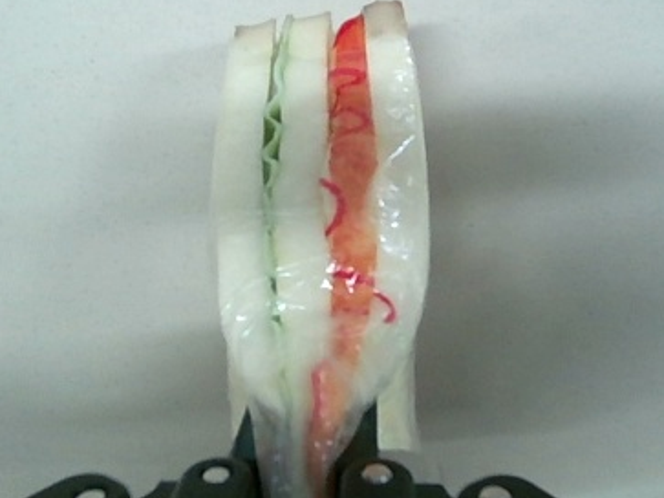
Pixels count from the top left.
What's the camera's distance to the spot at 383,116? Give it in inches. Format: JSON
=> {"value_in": 6.6}
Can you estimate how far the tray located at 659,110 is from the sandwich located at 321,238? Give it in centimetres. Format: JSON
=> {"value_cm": 14.5}
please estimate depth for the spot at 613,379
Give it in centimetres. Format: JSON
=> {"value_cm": 26.8}
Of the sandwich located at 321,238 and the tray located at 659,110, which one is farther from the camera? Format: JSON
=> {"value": "tray"}
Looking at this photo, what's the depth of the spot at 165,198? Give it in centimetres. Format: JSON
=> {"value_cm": 24.0}
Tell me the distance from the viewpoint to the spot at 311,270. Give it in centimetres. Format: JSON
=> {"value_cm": 15.5}
